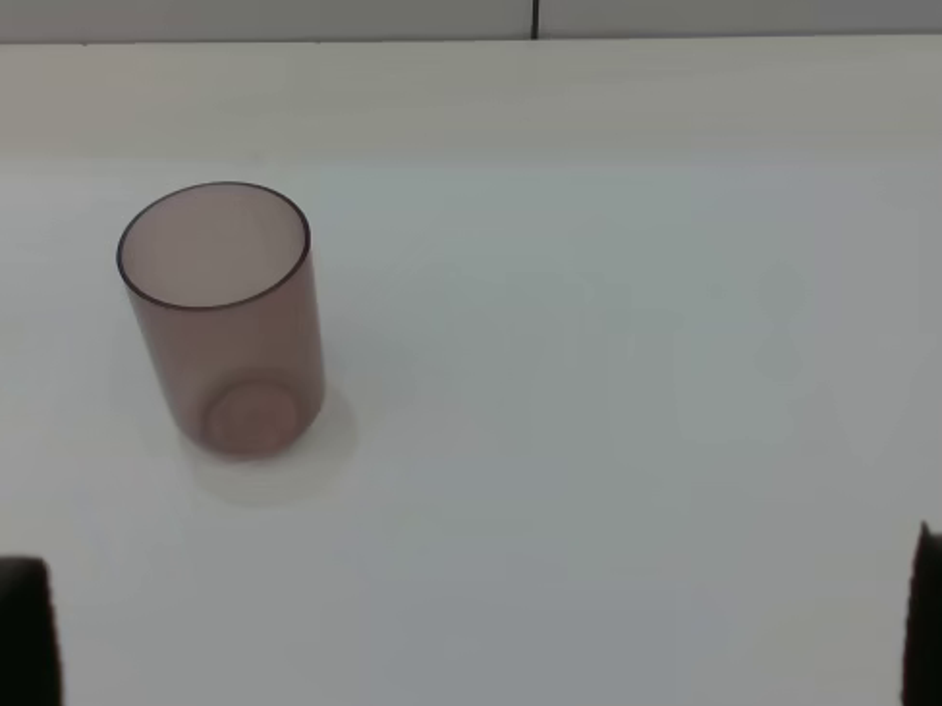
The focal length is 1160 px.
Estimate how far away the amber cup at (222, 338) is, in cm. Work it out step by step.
True span ≈ 10.3 cm
Endpoints: (207, 183), (234, 454)
Span in the image = √((234 − 207)² + (454 − 183)²) = 272 px
Depth = focal length × true span / span in the image = 1160 × 10.3 / 272 = 43.9 cm
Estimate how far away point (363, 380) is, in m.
0.48
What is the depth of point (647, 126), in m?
0.59
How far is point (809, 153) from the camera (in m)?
0.57
